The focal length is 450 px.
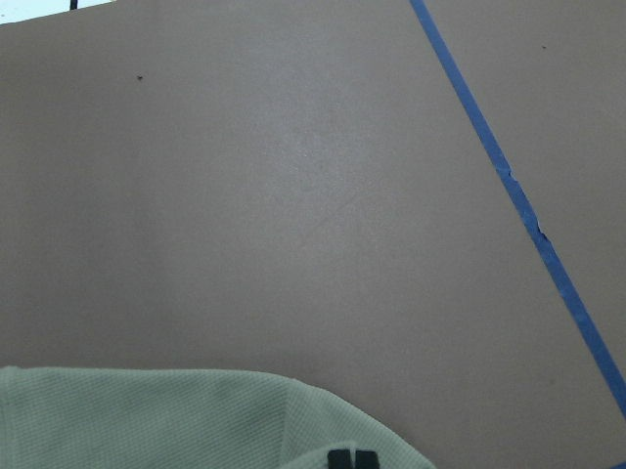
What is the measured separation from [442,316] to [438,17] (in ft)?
0.763

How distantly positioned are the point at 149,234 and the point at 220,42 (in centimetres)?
15.6

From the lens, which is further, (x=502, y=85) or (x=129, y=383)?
(x=502, y=85)

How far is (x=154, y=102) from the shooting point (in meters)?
0.311

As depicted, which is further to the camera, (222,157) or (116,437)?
(222,157)

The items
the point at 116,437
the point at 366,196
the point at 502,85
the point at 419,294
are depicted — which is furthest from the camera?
the point at 502,85

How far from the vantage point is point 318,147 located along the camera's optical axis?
0.301 m

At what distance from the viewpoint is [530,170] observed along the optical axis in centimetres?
29.9

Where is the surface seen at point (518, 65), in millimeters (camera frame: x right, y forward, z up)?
(150, 332, 123)

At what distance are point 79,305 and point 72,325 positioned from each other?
0.012 m

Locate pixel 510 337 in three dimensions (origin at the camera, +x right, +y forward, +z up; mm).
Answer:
(112, 258, -60)

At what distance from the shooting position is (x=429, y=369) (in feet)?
0.820

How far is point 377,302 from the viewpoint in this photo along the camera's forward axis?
263mm

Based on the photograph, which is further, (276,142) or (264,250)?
(276,142)

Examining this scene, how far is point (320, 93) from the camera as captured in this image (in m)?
0.318

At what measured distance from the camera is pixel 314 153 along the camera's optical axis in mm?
299

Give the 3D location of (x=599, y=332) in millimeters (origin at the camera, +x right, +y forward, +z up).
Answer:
(164, 260, -58)

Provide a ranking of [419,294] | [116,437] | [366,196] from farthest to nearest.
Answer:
[366,196] > [419,294] > [116,437]

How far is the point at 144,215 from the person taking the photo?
28.0 centimetres

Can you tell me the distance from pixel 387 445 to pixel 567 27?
333 mm

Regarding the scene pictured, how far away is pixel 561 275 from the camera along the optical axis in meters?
0.273

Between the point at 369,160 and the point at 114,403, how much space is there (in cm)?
20.7

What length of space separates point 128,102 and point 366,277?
201 millimetres
